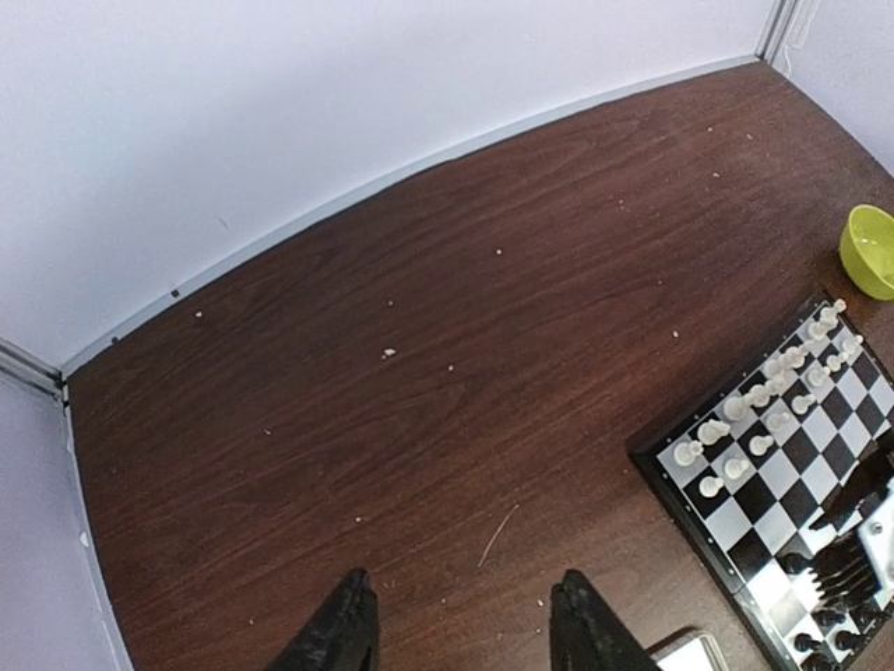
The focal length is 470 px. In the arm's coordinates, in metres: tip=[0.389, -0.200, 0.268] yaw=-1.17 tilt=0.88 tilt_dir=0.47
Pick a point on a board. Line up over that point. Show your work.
Board: pixel (759, 517)
Going straight down, the gripper lands at: (492, 572)
Error right in the picture ≈ 0.212 m
Error up in the picture ≈ 0.024 m
Picture right, in the arm's axes = (cos(yaw), sin(yaw)) = (cos(-1.17), sin(-1.17)) = (0.390, -0.921)
Picture up, in the arm's axes = (-sin(yaw), cos(yaw)) = (0.921, 0.390)
Move = error right × picture right + error up × picture up = 0.212 × (0.390, -0.921) + 0.024 × (0.921, 0.390) = (0.105, -0.186) m
New position = tip + move = (0.389, -0.200) + (0.105, -0.186) = (0.494, -0.386) m
Distance to move = √(0.105² + (-0.186)²) = 0.214 m
Lined up to begin with (within 0.02 m)? 0.214 ≥ 0.02, so no
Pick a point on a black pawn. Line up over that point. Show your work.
Black pawn: pixel (805, 643)
Going straight down, the gripper lands at: (492, 572)
Error right in the picture ≈ 0.249 m
Error up in the picture ≈ -0.087 m
Picture right, in the arm's axes = (cos(yaw), sin(yaw)) = (cos(-1.17), sin(-1.17)) = (0.390, -0.921)
Picture up, in the arm's axes = (-sin(yaw), cos(yaw)) = (0.921, 0.390)
Move = error right × picture right + error up × picture up = 0.249 × (0.390, -0.921) + (-0.087) × (0.921, 0.390) = (0.017, -0.263) m
New position = tip + move = (0.389, -0.200) + (0.017, -0.263) = (0.406, -0.463) m
Distance to move = √(0.017² + (-0.263)²) = 0.264 m
Lined up to begin with (within 0.02 m)? 0.264 ≥ 0.02, so no
